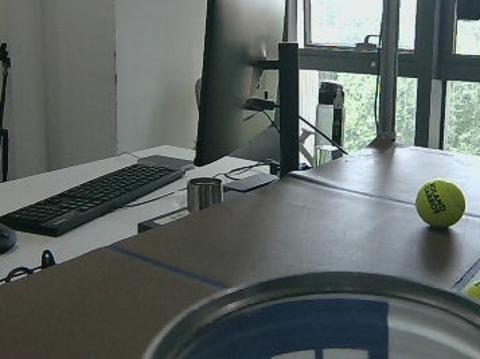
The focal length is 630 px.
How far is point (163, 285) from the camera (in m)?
0.681
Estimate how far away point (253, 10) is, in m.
1.239
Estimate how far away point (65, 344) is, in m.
0.555
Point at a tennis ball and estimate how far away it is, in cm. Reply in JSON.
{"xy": [441, 203], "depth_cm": 86.5}
